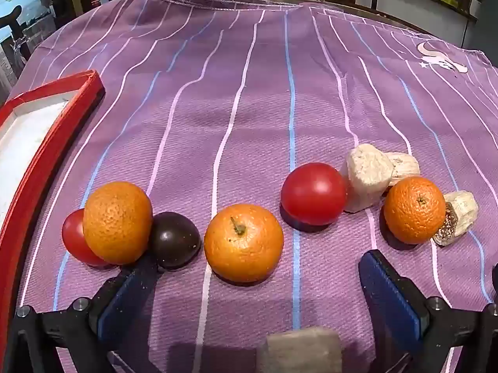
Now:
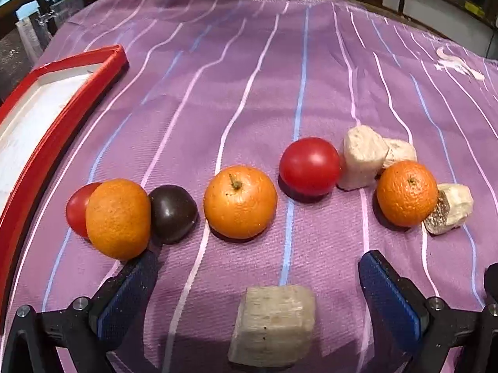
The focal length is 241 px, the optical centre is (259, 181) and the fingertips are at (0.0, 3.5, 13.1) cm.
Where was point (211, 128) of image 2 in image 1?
[201, 155]
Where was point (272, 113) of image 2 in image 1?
[264, 133]
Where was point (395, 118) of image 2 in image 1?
[390, 127]
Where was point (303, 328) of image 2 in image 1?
[332, 371]
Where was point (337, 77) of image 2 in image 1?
[326, 87]
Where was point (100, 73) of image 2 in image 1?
[76, 101]
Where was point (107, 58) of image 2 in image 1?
[82, 84]
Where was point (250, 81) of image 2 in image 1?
[237, 100]
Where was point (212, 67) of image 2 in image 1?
[193, 86]
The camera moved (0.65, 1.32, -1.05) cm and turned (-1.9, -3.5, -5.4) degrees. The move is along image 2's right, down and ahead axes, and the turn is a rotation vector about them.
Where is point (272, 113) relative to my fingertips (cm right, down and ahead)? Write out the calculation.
Match in image 1: (264, 133)
Lens distortion: too large to triangulate
Depth ≈ 16.8 cm
Right of the camera ≈ 0.9 cm
Down from the camera ≈ -4.9 cm
From the fingertips = (right, down, depth) - fingertips = (0.9, -4.9, 16.8) - (0.0, 3.5, 13.1) = (0.9, -8.4, 3.7) cm
Would closing now pinch that exact spot? no
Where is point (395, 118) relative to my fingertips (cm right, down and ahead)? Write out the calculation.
Match in image 1: (390, 127)
Lens distortion: too large to triangulate
Depth ≈ 17.0 cm
Right of the camera ≈ 11.1 cm
Down from the camera ≈ -5.1 cm
From the fingertips = (right, down, depth) - fingertips = (11.1, -5.1, 17.0) - (0.0, 3.5, 13.1) = (11.1, -8.6, 3.9) cm
Would closing now pinch that exact spot? no
